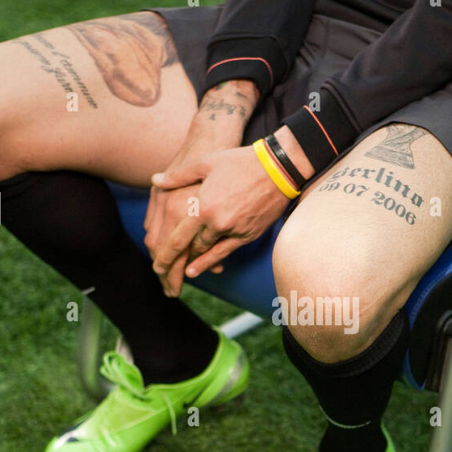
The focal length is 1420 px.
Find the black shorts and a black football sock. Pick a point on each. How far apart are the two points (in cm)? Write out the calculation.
Black shorts: at (437, 114), depth ≈ 145.5 cm
Black football sock: at (105, 268), depth ≈ 161.0 cm
Offset across the image ≈ 39.4 cm
Depth offset = 161.0 - 145.5 = 15.5 cm
Total distance = sqrt(offset across the image^2 + depth offset^2) = sqrt(39.4^2 + 15.5^2) = 42.3 cm
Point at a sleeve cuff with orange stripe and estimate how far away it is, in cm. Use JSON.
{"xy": [322, 129], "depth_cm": 146.5}
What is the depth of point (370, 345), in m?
1.41
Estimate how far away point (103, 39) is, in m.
1.57
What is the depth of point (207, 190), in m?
1.44
